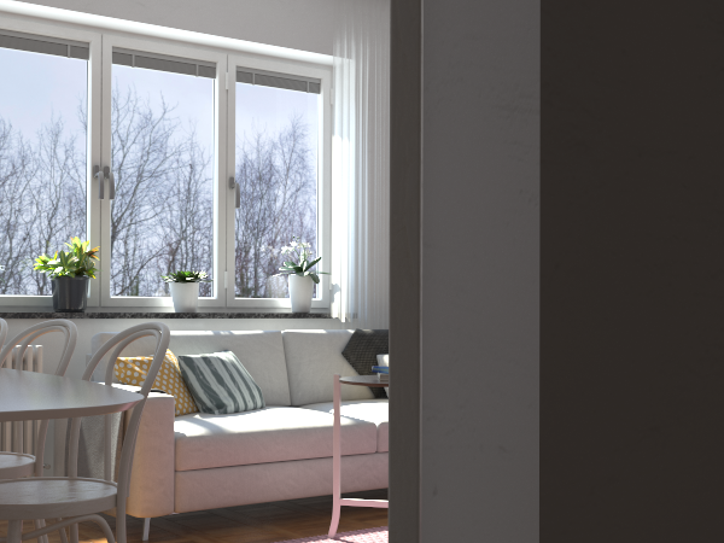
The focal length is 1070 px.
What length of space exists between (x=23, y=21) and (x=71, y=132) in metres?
0.60

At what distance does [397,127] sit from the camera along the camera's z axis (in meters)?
0.68

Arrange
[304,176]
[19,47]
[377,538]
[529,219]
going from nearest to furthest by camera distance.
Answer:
[529,219] → [377,538] → [19,47] → [304,176]

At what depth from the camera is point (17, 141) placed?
5.44m

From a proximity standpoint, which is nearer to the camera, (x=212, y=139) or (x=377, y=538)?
(x=377, y=538)

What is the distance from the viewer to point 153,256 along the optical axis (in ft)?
19.3

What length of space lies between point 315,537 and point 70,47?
2898 millimetres

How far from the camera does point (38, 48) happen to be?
18.0ft

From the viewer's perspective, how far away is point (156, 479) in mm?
4327

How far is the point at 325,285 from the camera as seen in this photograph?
256 inches

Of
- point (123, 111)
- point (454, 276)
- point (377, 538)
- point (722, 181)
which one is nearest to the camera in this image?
point (454, 276)

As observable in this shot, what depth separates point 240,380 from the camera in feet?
16.8

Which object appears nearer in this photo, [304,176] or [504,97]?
[504,97]

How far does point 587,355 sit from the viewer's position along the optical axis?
2.00 ft

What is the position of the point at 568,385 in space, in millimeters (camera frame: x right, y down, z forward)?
(116, 64, 601)

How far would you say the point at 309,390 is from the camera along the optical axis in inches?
223

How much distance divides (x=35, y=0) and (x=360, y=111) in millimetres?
1950

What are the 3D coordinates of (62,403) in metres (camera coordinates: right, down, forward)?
(-0.57, 0.25, 2.01)

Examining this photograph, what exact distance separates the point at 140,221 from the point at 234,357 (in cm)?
106

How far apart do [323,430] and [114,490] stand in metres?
2.31

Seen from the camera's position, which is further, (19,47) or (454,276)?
(19,47)

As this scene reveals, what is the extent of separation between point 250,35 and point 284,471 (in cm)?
256

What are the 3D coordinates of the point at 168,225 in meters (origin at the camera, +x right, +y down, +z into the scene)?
(-1.08, -0.26, 5.93)
